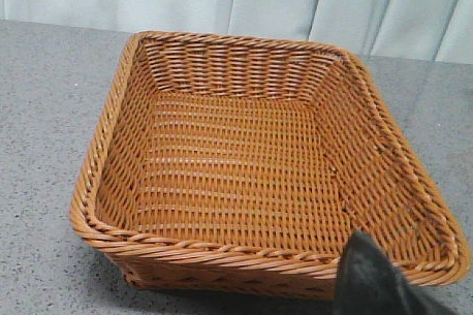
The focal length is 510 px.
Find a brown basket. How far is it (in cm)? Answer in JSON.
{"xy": [243, 153], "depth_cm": 46.7}
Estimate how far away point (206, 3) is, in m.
0.716
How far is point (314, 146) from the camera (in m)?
0.488
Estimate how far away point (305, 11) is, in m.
0.715
